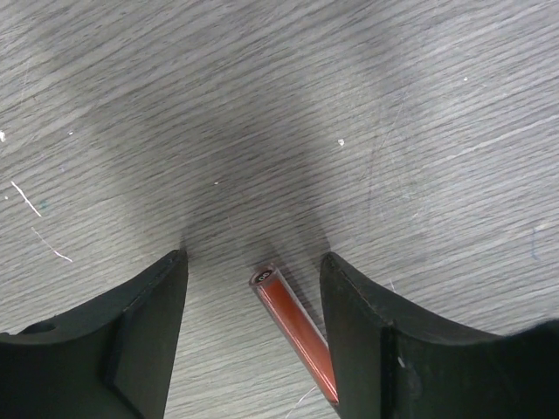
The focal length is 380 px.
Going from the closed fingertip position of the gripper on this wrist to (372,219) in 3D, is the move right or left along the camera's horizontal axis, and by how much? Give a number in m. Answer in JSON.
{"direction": "right", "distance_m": 0.047}

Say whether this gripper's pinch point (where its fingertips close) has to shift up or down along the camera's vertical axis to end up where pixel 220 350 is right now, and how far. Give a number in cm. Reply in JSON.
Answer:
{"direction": "down", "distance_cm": 4.2}

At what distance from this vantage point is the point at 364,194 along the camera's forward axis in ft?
0.468

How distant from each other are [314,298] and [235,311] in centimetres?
3.3

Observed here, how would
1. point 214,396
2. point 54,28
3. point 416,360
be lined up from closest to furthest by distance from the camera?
1. point 416,360
2. point 54,28
3. point 214,396

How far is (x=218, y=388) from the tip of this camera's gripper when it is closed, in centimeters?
6.9

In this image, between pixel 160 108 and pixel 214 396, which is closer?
pixel 160 108

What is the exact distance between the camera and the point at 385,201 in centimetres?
14.4

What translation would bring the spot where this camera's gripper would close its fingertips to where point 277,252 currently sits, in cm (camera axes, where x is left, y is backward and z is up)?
(-1.0, -0.1, 0.3)

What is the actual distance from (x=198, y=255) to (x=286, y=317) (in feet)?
0.142

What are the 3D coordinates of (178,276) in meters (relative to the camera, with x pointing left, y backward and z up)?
(0.035, -0.130, -0.023)

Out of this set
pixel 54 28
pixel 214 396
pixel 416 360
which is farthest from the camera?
pixel 214 396

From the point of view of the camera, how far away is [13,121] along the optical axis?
131 mm

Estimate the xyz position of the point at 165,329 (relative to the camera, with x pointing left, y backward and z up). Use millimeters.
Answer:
(35, -113, -37)

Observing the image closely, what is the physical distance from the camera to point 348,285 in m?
0.104

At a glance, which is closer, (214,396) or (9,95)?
(9,95)

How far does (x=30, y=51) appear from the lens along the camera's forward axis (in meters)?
0.124

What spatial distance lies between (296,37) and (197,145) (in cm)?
5.0

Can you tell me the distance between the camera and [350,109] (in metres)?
0.133

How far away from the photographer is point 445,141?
0.137m

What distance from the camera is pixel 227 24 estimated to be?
123mm

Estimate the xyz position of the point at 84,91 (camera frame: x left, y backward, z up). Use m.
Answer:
(0.068, -0.128, 0.041)

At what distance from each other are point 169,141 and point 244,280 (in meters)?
0.062

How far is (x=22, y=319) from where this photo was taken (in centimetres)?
15.8

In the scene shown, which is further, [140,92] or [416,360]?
[140,92]

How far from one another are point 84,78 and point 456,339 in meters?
0.134
